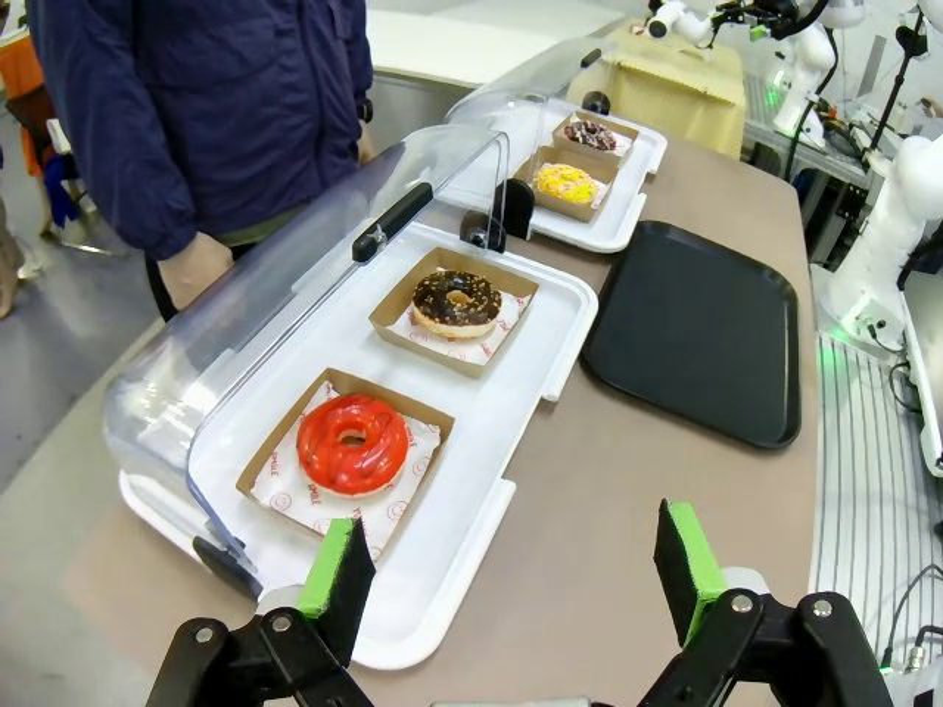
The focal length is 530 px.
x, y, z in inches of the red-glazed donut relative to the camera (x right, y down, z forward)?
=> (-4.0, 3.3, 15.9)
